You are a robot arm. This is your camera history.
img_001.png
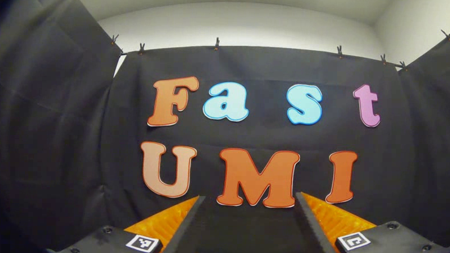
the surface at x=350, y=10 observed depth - 1504mm
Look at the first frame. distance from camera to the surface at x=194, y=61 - 1033mm
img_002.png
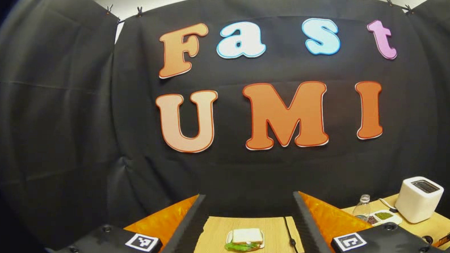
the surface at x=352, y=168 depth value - 645mm
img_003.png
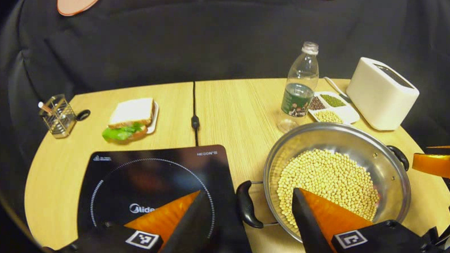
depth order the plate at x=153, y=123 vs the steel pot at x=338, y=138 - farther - the plate
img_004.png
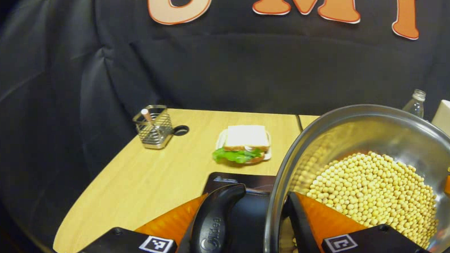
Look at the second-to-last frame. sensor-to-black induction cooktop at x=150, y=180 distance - 268mm
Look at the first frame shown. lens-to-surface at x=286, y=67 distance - 903mm
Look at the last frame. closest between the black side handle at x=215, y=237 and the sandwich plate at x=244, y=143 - the black side handle
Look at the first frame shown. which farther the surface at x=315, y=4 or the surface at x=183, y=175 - the surface at x=315, y=4
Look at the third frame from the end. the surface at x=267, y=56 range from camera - 722mm
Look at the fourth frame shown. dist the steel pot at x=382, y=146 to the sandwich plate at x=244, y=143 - 297mm
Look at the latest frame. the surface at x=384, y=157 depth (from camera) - 175mm
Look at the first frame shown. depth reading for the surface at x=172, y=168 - 843mm
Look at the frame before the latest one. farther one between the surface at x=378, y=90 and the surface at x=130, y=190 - the surface at x=378, y=90
